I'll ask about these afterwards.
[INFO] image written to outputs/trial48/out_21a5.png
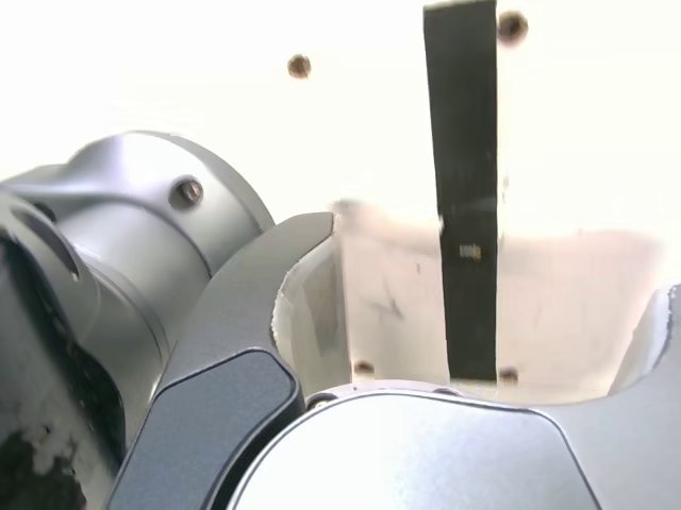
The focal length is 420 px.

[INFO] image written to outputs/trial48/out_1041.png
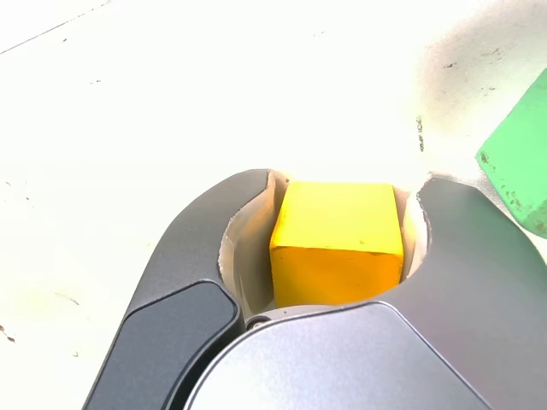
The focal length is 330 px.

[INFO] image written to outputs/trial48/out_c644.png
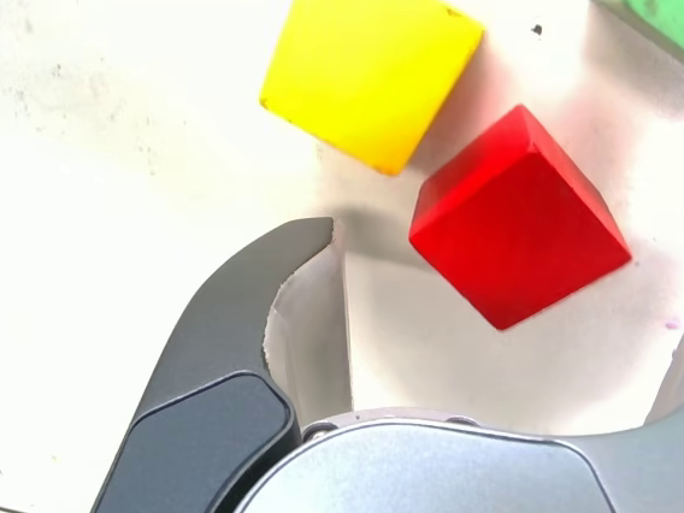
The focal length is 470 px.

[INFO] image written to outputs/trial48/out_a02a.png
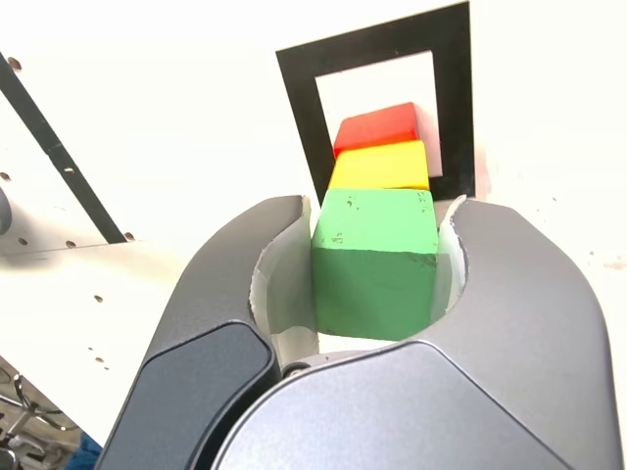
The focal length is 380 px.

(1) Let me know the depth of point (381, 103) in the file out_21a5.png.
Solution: roughly 135 millimetres
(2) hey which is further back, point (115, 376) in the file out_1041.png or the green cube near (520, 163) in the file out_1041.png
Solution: the green cube near (520, 163) in the file out_1041.png
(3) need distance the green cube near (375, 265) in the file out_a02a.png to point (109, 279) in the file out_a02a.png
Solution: roughly 315 millimetres
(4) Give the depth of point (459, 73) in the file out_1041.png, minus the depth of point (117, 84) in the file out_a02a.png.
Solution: -131 millimetres
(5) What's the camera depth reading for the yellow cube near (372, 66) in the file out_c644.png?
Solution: roughly 108 millimetres
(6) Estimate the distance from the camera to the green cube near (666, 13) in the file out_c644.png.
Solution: roughly 92 millimetres
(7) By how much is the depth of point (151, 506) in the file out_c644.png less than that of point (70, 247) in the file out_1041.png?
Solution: 131 millimetres
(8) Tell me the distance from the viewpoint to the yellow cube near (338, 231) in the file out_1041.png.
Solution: roughly 105 millimetres
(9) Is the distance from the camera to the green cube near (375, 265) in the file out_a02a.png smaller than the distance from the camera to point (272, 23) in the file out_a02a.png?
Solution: yes
